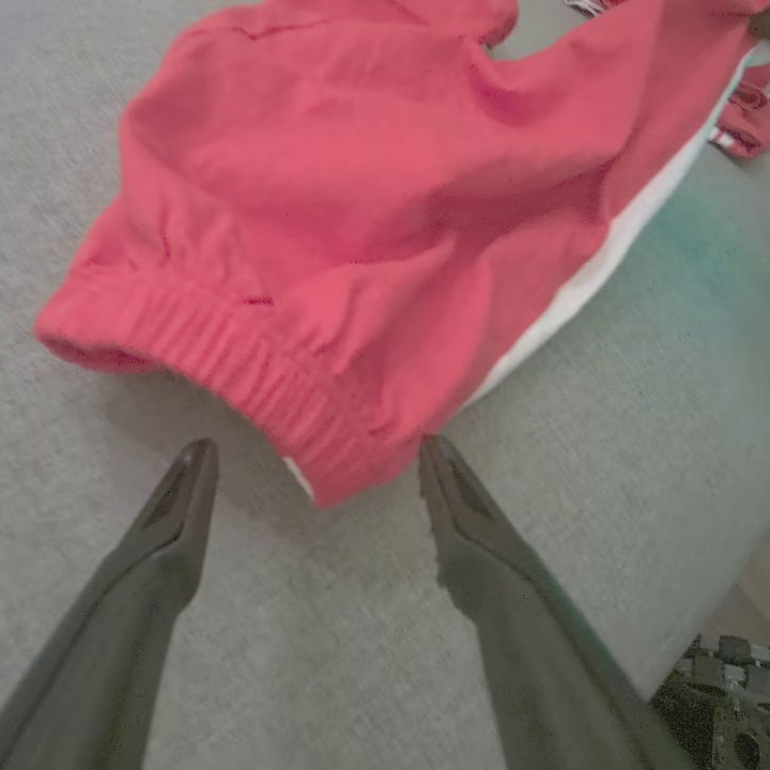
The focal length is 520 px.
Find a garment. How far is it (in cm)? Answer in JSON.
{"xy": [394, 190], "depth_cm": 14.8}
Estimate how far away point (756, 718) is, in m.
0.411
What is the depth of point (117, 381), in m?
0.149
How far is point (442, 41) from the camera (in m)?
0.187
